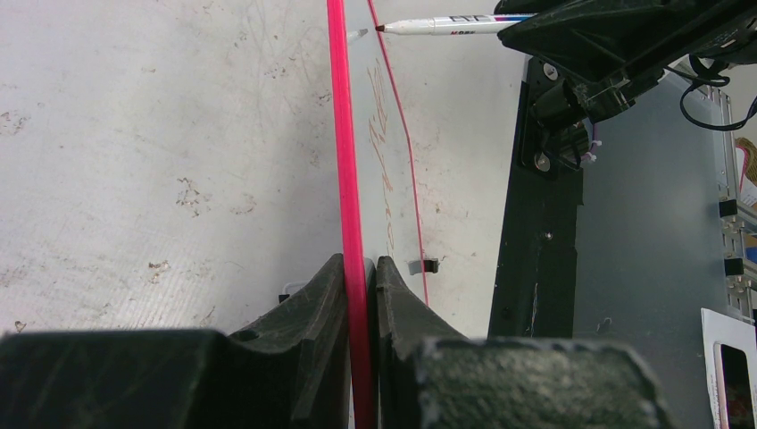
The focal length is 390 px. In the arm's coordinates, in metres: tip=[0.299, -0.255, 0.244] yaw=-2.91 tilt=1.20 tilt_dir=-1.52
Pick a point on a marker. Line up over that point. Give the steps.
Marker: at (461, 24)
Going straight down, the gripper lands at: (266, 299)
Error right in the picture ≈ 0.064 m
Error up in the picture ≈ 0.147 m
Picture right, in the arm's axes = (cos(yaw), sin(yaw)) = (cos(-2.91), sin(-2.91)) = (-0.973, -0.230)
Picture up, in the arm's axes = (-sin(yaw), cos(yaw)) = (0.230, -0.973)
Move = error right * picture right + error up * picture up = 0.064 * (-0.973, -0.230) + 0.147 * (0.230, -0.973) = (-0.028, -0.158) m
Goal = tip + move = (0.299, -0.255) + (-0.028, -0.158) = (0.271, -0.413) m
Distance to move = sqrt((-0.028)^2 + (-0.158)^2) = 0.160 m
Lined up to begin with (within 0.02 m)? 0.160 >= 0.02, so no
